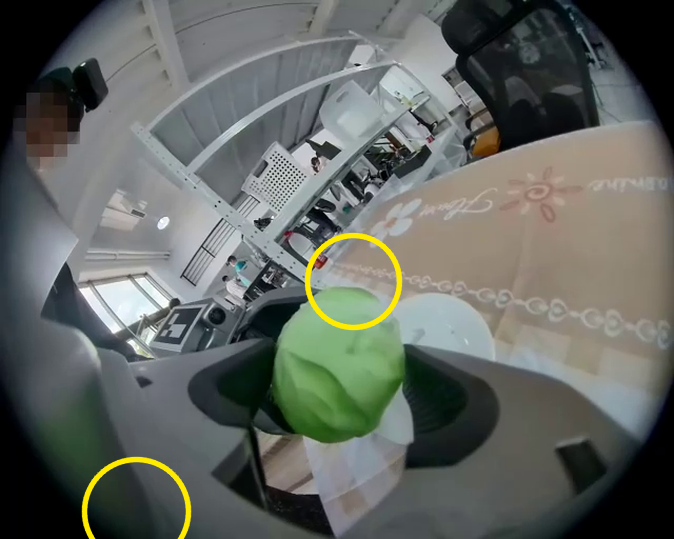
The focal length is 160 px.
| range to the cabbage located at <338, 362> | 57 millimetres |
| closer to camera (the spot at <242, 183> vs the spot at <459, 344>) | the spot at <459, 344> |
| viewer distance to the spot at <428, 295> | 174 millimetres |
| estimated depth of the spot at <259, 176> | 566 millimetres |
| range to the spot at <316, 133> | 1147 millimetres |
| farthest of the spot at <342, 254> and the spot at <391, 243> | the spot at <342, 254> |
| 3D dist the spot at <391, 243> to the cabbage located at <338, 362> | 323 millimetres |
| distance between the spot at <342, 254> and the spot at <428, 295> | 412 millimetres |
